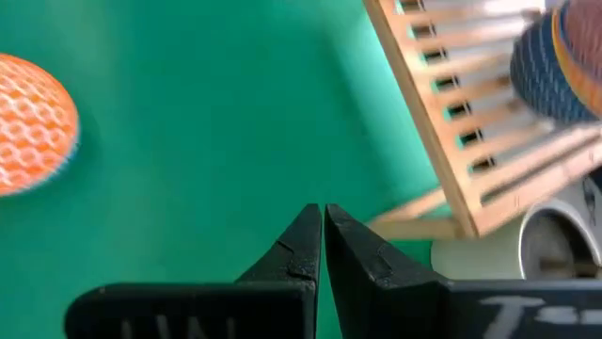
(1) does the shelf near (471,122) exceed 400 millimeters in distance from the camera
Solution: no
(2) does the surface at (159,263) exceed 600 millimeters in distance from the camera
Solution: no
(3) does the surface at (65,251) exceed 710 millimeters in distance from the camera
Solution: no
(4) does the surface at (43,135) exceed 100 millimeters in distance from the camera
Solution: yes
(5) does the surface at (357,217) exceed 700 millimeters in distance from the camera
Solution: no
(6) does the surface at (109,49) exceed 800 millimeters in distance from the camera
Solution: no
